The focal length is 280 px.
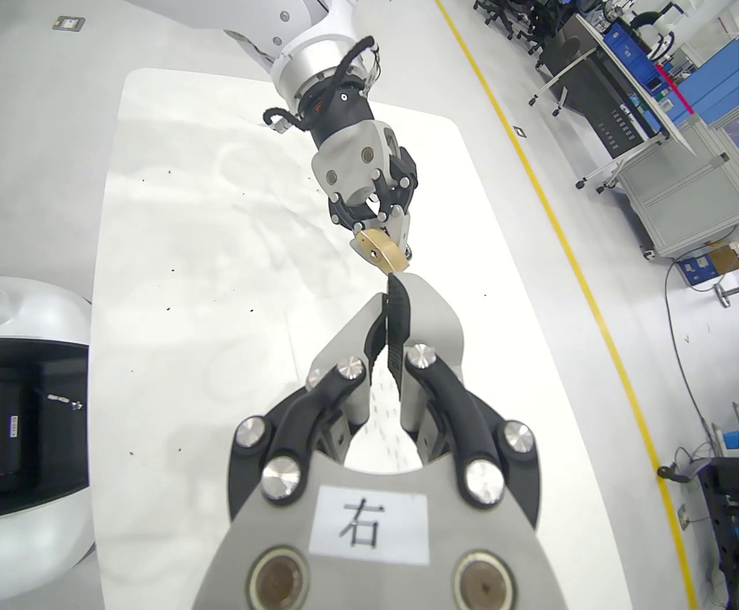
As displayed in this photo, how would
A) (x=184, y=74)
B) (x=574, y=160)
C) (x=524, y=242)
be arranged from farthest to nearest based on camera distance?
(x=574, y=160) > (x=524, y=242) > (x=184, y=74)

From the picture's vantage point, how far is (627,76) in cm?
201.3

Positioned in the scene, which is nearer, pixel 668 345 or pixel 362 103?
pixel 362 103

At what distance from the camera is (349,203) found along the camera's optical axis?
23.9 centimetres

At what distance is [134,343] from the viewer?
0.863ft

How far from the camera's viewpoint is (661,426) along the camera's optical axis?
166.3cm

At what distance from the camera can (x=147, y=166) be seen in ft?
1.09

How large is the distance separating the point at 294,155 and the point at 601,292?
2.35 meters

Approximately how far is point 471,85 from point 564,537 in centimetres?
321.2

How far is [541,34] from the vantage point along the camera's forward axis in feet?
12.44

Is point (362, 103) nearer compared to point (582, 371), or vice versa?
point (362, 103)

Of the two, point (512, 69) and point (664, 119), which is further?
point (512, 69)

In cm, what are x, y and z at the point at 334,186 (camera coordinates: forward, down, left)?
(23.7, -9.0, 3.6)

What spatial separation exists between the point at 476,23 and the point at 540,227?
324.3cm

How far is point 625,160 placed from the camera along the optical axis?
234.6cm

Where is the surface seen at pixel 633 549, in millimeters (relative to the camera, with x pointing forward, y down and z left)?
(1219, 1317, -1296)

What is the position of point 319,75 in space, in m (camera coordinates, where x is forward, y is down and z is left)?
(0.211, -0.170, 0.046)

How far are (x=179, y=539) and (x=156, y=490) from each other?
4.8 cm

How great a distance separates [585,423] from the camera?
1427 millimetres

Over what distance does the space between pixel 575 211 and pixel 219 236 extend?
9.097 ft

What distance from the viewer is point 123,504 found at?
0.21m

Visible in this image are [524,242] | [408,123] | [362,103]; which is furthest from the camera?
[524,242]

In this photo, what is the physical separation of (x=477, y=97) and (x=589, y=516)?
3.01 meters
